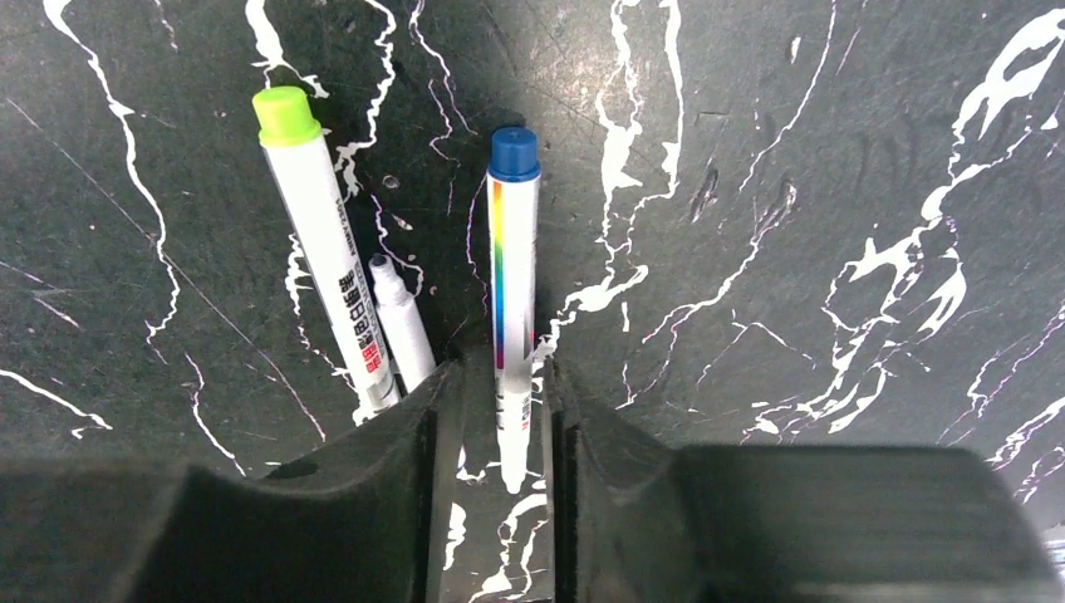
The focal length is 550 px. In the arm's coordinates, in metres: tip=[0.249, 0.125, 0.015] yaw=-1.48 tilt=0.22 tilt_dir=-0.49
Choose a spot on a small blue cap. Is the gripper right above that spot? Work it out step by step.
Small blue cap: pixel (511, 163)
Where the gripper would land: (503, 369)
Gap right in the image: about 0.003 m
Gap up in the image: about 0.063 m
Image right, in the arm's axes = (cos(yaw), sin(yaw)) = (cos(-1.48), sin(-1.48)) = (0.091, -0.996)
Image up, in the arm's axes = (-sin(yaw), cos(yaw)) = (0.996, 0.091)
Move = gap right * image right + gap up * image up = 0.003 * (0.091, -0.996) + 0.063 * (0.996, 0.091) = (0.063, 0.003) m
Goal = tip + move = (0.249, 0.125) + (0.063, 0.003) = (0.312, 0.128) m
Length of the move = sqrt(0.063^2 + 0.003^2) = 0.063 m
Lined up (within 0.02 m)? 0.063 >= 0.02, so no
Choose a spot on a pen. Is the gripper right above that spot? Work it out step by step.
Pen: pixel (290, 135)
Where the gripper would land: (503, 369)
Gap right in the image: about -0.037 m
Gap up in the image: about 0.071 m
Image right, in the arm's axes = (cos(yaw), sin(yaw)) = (cos(-1.48), sin(-1.48)) = (0.091, -0.996)
Image up, in the arm's axes = (-sin(yaw), cos(yaw)) = (0.996, 0.091)
Move = gap right * image right + gap up * image up = -0.037 * (0.091, -0.996) + 0.071 * (0.996, 0.091) = (0.067, 0.043) m
Goal = tip + move = (0.249, 0.125) + (0.067, 0.043) = (0.316, 0.168) m
Length of the move = sqrt(0.067^2 + 0.043^2) = 0.080 m
Lined up (within 0.02 m)? 0.080 >= 0.02, so no
